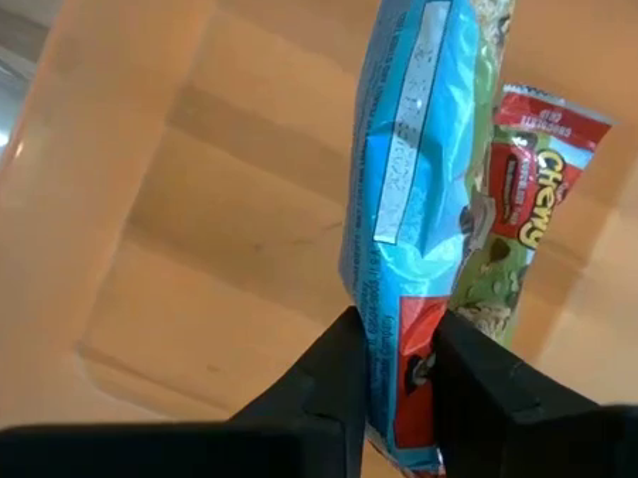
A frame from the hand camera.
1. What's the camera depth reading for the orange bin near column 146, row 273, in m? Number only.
0.168
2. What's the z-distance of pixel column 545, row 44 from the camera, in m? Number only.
0.164
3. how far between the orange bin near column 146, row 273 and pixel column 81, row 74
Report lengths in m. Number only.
0.071
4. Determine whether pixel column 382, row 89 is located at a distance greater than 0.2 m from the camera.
no
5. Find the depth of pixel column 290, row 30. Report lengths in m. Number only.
0.158
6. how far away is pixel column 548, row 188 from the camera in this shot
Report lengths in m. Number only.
0.152
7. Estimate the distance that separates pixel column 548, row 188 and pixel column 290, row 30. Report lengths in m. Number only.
0.103
